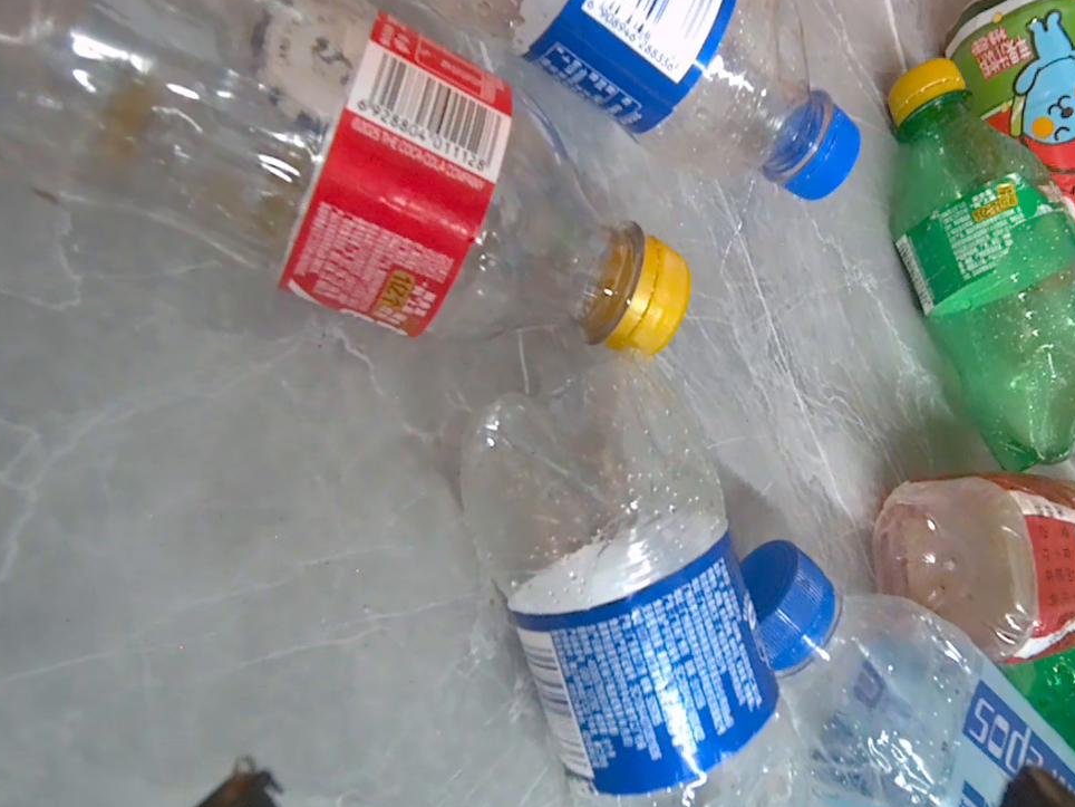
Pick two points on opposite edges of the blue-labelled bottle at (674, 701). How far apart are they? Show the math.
Real size ≈ 5.3 cm
Edge pixels: (556, 748), (768, 665)
Size in the image = √((768 - 556)² + (748 - 665)²) = 228 px
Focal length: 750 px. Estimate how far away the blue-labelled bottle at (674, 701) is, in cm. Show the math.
Distance from the camera = focal length × real size / size in the image = 750 × 5.3 / 228 = 17.4 cm
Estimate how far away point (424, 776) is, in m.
0.186
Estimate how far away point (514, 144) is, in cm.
16.0
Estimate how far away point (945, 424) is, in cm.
31.6
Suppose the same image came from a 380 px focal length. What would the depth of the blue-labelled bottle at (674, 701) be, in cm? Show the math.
Distance from the camera = focal length × real size / size in the image = 380 × 5.3 / 228 = 8.8 cm
